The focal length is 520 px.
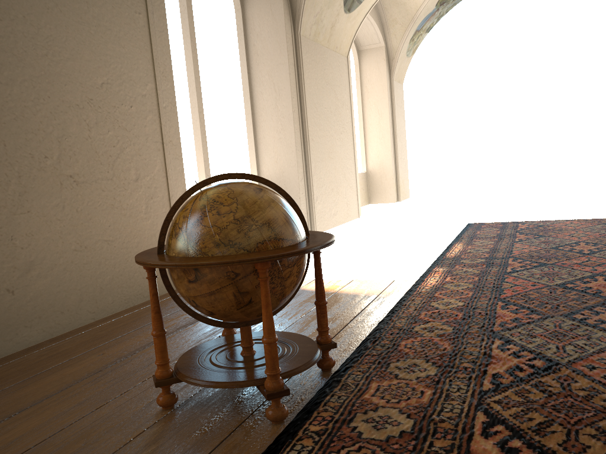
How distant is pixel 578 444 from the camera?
2.48m

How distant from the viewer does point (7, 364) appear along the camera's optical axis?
4458 mm

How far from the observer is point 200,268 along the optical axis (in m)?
3.00

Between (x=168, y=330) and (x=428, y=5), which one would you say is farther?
(x=428, y=5)

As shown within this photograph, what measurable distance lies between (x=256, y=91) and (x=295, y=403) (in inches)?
342

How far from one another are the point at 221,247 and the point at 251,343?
2.72ft

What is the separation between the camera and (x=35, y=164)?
502cm

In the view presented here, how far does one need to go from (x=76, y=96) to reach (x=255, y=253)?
3666 millimetres

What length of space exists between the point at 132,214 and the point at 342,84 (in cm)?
835

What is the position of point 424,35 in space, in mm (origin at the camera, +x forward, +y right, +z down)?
(18521, 4293, -7149)

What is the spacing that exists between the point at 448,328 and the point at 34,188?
401cm

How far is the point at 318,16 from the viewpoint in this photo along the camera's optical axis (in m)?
11.3

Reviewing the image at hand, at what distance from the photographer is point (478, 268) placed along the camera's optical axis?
21.3ft

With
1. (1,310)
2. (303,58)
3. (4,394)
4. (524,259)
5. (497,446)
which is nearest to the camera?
(497,446)

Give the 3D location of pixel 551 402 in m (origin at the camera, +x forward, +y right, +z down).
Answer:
(2.91, 1.38, 0.92)

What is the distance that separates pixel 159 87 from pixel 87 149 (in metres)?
1.55

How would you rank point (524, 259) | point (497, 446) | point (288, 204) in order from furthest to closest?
point (524, 259)
point (288, 204)
point (497, 446)

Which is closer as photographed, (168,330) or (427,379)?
(427,379)

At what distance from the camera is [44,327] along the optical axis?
5062 millimetres

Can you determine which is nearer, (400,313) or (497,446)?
(497,446)

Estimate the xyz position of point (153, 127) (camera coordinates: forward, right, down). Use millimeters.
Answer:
(6591, -1877, -1385)

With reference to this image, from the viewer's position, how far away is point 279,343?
369cm

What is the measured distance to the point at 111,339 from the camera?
492 cm
